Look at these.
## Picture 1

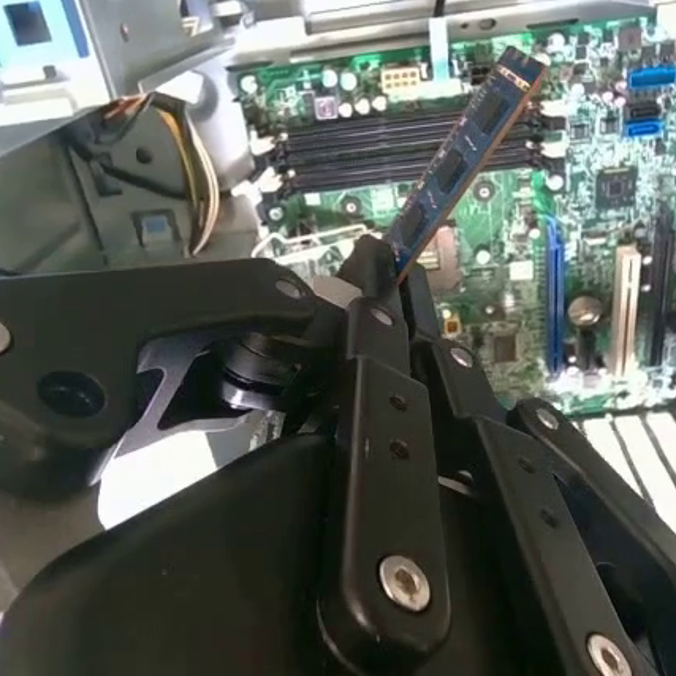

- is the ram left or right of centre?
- right
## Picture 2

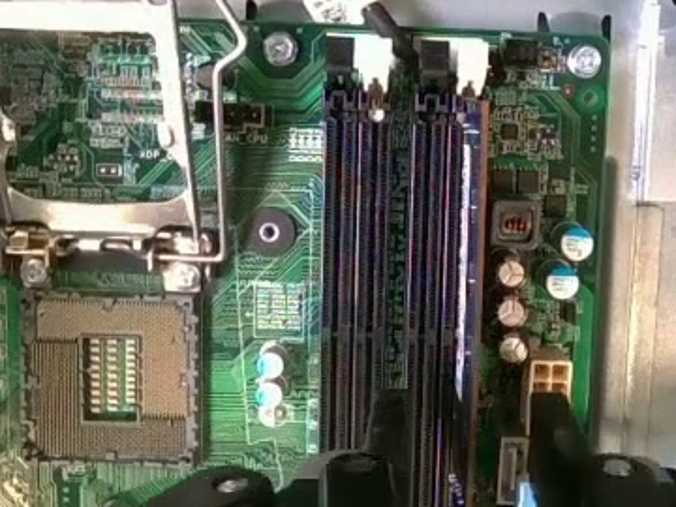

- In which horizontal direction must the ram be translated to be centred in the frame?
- left
